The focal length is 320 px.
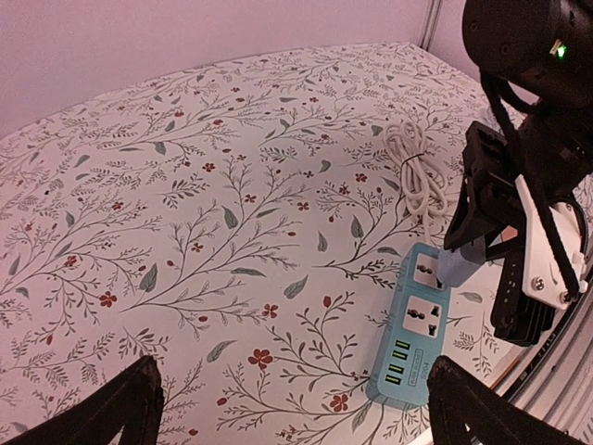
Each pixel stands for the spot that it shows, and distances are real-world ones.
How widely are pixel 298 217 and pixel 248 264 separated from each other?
8.1 cm

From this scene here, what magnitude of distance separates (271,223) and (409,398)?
22.4cm

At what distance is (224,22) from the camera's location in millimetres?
549

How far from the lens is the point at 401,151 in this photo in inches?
17.43

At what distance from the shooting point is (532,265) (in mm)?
129

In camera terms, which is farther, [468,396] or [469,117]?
[469,117]

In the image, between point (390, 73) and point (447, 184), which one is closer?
point (447, 184)

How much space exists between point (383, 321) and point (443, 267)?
76 mm

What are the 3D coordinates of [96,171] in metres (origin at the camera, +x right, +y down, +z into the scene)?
(-0.278, -0.064, 0.382)

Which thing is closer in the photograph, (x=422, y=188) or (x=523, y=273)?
(x=523, y=273)

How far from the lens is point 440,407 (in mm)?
82

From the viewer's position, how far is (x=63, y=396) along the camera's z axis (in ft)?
0.666

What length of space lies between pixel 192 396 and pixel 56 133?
498 millimetres

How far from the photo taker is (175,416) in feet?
0.695

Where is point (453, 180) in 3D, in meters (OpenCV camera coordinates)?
(0.230, -0.054, 0.415)

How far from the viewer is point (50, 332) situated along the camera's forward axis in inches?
9.42

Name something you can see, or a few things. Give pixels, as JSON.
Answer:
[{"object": "coiled white cable", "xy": [414, 172]}]

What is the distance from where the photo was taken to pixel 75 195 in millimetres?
354
